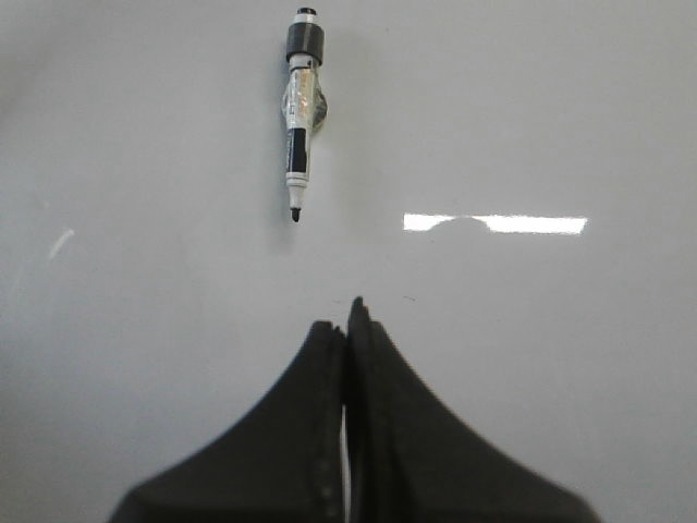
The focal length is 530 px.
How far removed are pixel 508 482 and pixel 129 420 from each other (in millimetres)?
347

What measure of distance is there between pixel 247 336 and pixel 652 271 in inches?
10.41

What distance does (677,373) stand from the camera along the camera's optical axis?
0.340 meters

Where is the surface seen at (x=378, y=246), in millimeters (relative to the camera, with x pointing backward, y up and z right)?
(-352, -6, 19)

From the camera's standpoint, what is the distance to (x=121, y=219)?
36.0 cm

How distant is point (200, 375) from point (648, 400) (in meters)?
0.288

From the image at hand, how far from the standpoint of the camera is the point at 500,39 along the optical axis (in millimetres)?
356

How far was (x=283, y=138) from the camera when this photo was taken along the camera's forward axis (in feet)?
1.181

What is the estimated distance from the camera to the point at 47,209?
362 mm

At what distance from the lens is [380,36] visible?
36.0 centimetres

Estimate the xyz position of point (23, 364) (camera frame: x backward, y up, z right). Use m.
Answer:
(-0.359, -0.085, -0.217)

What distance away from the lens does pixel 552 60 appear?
0.353m

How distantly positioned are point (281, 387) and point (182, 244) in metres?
0.286

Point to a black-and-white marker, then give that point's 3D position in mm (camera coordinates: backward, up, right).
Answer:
[301, 110], at (-336, 80, -30)

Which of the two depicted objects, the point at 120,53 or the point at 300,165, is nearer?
the point at 300,165

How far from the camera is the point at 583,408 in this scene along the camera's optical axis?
34.2cm

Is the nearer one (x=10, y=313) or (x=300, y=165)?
(x=300, y=165)
